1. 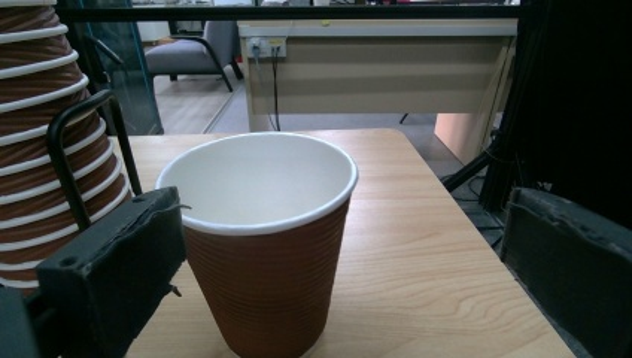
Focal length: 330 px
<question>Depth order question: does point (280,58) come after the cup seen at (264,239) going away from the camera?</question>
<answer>yes</answer>
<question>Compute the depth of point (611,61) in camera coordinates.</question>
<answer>The distance between the lens and point (611,61) is 0.99 metres.</answer>
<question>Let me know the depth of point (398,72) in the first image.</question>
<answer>The picture puts point (398,72) in the first image at a depth of 1.49 metres.</answer>
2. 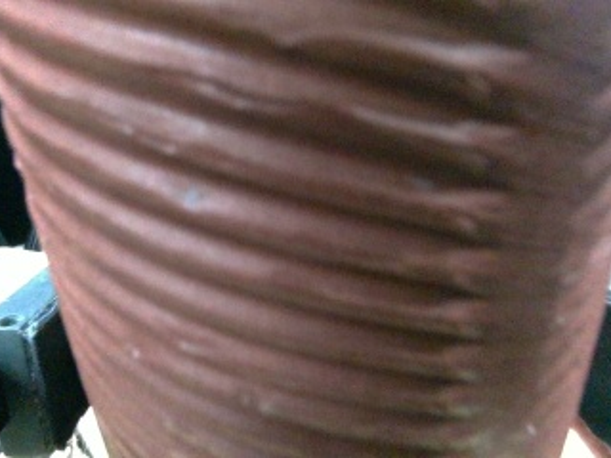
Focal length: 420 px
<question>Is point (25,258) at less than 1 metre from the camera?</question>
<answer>yes</answer>
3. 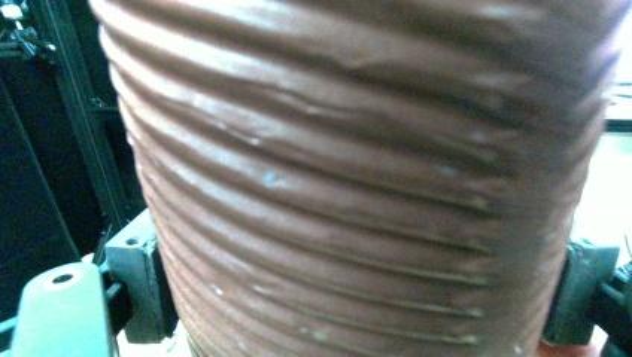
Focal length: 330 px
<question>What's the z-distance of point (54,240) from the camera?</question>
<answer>By my estimate, point (54,240) is 1.14 metres from the camera.</answer>
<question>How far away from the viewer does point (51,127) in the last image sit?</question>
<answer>In camera coordinates, point (51,127) in the last image has a depth of 1.12 metres.</answer>
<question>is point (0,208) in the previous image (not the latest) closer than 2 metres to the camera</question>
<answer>yes</answer>
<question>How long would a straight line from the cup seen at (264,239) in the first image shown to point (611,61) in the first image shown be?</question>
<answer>The straight-line distance between the cup seen at (264,239) in the first image shown and point (611,61) in the first image shown is 1.33 metres.</answer>
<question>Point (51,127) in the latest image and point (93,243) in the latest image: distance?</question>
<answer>Measured in 3D, the distance from point (51,127) in the latest image to point (93,243) in the latest image is 0.49 metres.</answer>
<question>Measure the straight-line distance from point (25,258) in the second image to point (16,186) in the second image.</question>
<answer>The Euclidean distance from point (25,258) in the second image to point (16,186) in the second image measures 0.88 metres.</answer>
